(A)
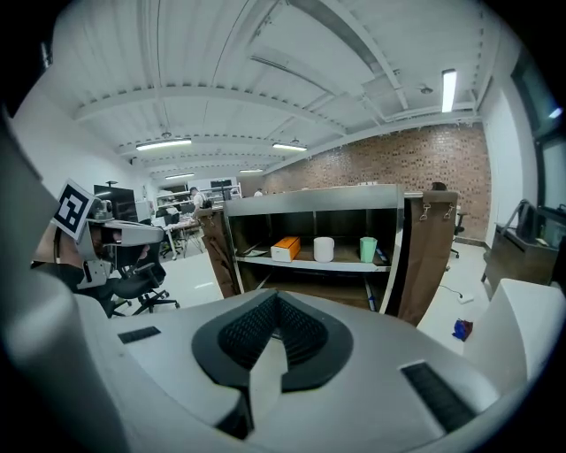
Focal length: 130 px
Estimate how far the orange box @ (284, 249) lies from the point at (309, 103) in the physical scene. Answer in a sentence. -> Between the point at (309, 103) and the orange box @ (284, 249), the distance is 299 centimetres.
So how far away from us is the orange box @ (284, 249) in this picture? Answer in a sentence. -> The orange box @ (284, 249) lies at roughly 57 centimetres from the camera.
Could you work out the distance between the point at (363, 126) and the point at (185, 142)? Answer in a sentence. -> The direct distance between the point at (363, 126) and the point at (185, 142) works out to 433 centimetres.
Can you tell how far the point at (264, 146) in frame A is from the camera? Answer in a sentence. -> Along the camera's viewing axis, the point at (264, 146) in frame A is 392 centimetres out.
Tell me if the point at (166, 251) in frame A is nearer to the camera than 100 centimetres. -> no
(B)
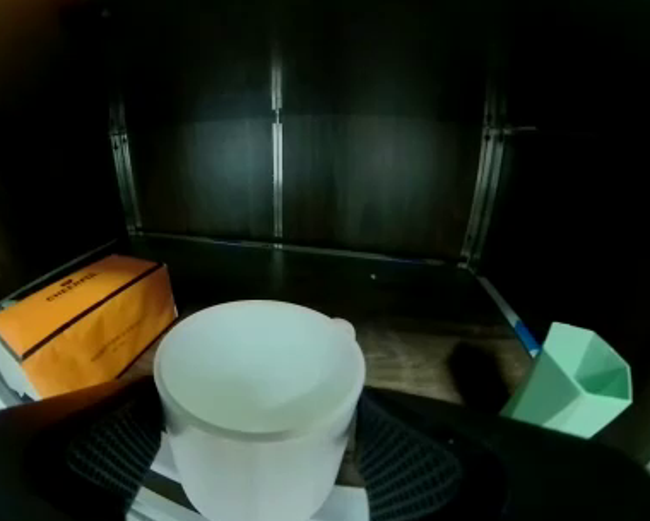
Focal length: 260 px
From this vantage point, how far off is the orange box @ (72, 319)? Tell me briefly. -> The depth at the orange box @ (72, 319) is 13 centimetres.
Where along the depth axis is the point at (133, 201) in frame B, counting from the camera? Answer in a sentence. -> The camera sees the point at (133, 201) in frame B at a depth of 48 centimetres.
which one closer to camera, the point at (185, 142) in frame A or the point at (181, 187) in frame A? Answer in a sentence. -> Of the point at (185, 142) in frame A and the point at (181, 187) in frame A, the lower depth value goes to the point at (185, 142) in frame A.
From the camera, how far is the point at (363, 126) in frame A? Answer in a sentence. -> The camera sees the point at (363, 126) in frame A at a depth of 277 centimetres.
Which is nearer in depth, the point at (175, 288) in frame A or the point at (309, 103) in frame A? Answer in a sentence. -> Comparing how far the point at (175, 288) in frame A and the point at (309, 103) in frame A are from the camera, the nearer is the point at (175, 288) in frame A.
